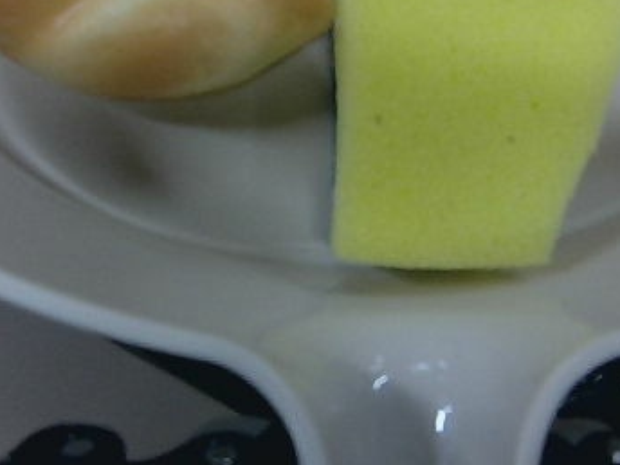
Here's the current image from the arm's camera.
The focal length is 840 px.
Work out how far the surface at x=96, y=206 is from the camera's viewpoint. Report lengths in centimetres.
Approximately 16.8 cm
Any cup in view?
No
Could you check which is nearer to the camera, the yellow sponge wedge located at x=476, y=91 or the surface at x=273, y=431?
The surface at x=273, y=431
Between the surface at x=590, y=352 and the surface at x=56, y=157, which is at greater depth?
The surface at x=56, y=157
